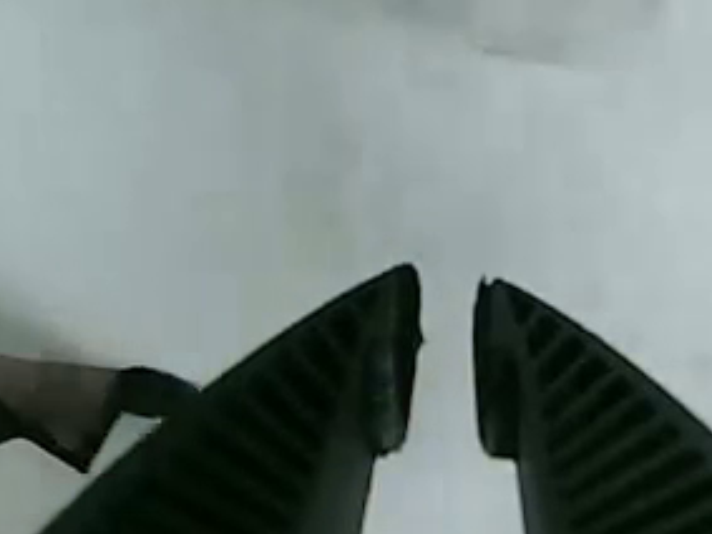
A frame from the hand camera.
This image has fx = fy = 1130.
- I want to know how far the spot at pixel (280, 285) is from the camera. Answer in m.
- 0.200 m
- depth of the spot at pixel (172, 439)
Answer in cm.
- 10.8 cm
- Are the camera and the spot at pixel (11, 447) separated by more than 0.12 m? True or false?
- true
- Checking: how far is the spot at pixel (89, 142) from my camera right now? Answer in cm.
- 19.2 cm
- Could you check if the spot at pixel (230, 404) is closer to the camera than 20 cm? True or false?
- true
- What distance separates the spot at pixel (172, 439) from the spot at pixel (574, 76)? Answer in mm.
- 77 mm
